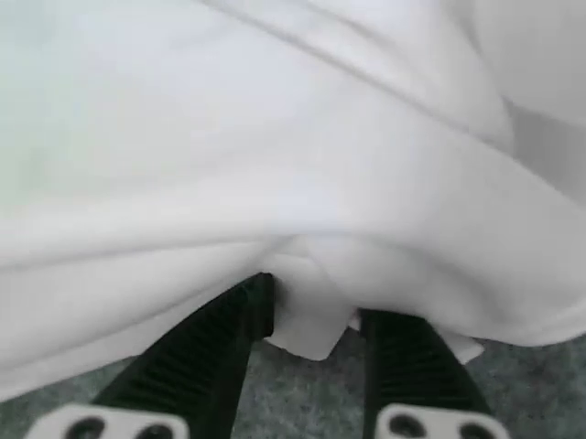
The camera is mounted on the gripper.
[request] What's the range from the camera to the point at (396, 315)?
[reply] 0.131 m.
[request] Give the depth of the point at (447, 400) relative to the camera.
[reply] 0.096 m.
[request] What depth does the camera see the point at (278, 380) at?
[reply] 0.124 m.
[request] What's the camera depth reading for the point at (520, 262)?
[reply] 0.132 m.
[request] From the camera's point of view, is the point at (508, 259) more than 0.2 m away?
[reply] No.
[request] I'd like the distance from the camera to the point at (216, 347).
[reply] 0.112 m.
